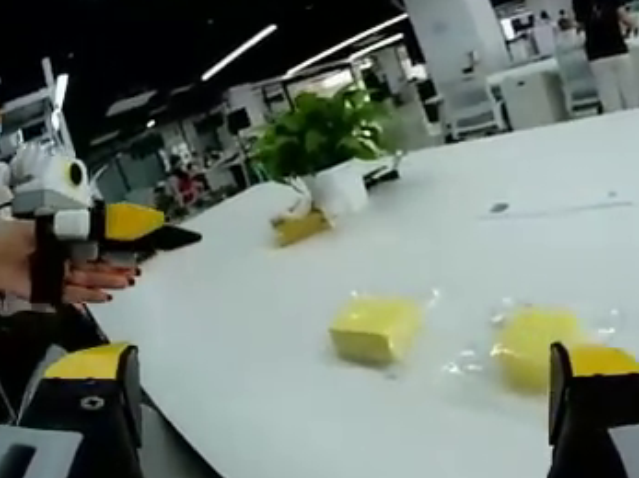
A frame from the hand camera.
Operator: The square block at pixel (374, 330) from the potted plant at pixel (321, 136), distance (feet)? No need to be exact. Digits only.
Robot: 2
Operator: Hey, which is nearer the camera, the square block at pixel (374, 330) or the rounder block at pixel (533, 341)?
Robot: rounder block
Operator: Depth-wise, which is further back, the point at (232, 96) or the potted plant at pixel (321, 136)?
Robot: point at (232, 96)
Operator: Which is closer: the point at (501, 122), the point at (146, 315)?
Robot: point at (146, 315)
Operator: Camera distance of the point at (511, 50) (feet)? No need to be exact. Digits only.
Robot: 16
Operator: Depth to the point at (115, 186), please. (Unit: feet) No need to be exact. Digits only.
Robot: 19
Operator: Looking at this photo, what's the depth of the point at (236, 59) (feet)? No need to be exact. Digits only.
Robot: 18
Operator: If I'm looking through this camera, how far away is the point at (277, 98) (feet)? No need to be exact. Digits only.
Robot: 19
